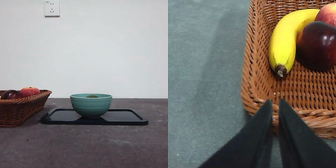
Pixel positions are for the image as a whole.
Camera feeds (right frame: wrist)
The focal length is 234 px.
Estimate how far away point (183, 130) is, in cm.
24.0
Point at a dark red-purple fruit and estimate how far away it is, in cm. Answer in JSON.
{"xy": [319, 44], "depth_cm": 30.0}
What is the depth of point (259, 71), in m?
0.26
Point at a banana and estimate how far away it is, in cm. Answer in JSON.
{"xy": [284, 38], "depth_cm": 31.6}
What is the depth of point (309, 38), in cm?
30.8
